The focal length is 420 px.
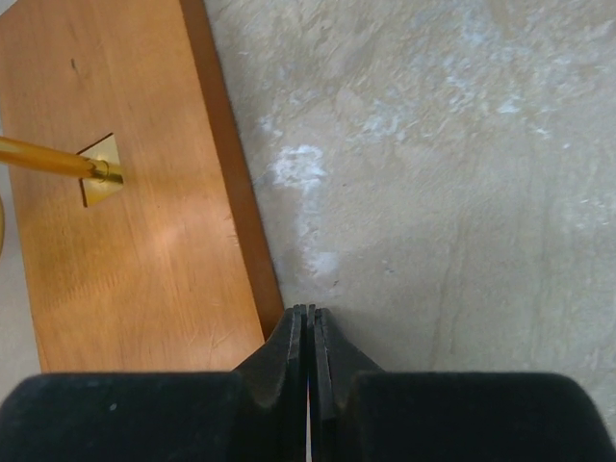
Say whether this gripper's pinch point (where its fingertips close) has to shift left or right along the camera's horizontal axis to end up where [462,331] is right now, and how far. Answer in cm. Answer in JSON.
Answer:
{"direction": "right", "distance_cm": 4.9}

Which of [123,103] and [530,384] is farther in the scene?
[123,103]

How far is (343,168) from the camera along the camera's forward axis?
154 millimetres

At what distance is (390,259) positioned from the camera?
0.474ft

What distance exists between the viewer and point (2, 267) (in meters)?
0.240

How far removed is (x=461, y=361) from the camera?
133 mm

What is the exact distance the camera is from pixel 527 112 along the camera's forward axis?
129 millimetres

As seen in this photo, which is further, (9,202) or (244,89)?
(9,202)

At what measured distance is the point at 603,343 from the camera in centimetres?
11.7

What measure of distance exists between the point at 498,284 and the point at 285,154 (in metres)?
0.090

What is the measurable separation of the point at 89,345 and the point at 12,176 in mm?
94

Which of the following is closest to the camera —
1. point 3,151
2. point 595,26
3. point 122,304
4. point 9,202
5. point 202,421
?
point 202,421

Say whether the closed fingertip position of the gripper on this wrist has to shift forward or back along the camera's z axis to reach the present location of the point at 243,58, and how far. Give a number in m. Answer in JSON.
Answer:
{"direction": "forward", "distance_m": 0.029}

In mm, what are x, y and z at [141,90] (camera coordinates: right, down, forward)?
(-67, -56, 169)

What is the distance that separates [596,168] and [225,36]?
15.0 cm

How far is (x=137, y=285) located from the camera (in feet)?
0.544

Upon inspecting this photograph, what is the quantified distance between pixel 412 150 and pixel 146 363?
0.422 feet

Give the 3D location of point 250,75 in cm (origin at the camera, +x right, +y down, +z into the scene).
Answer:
(-2.4, -6.4, 17.4)

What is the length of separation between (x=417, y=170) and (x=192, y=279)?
0.293 feet

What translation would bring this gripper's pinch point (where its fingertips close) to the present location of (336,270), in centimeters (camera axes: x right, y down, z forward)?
(1.0, -1.4, 0.5)

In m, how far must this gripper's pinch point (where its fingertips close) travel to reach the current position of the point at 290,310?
0.010

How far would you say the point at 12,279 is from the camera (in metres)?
0.236

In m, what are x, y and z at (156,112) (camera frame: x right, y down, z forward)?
(-0.060, -0.047, 0.166)

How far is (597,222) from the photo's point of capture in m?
0.119

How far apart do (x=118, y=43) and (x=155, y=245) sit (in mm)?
87

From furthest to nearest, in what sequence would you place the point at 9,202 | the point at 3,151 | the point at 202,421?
1. the point at 9,202
2. the point at 3,151
3. the point at 202,421
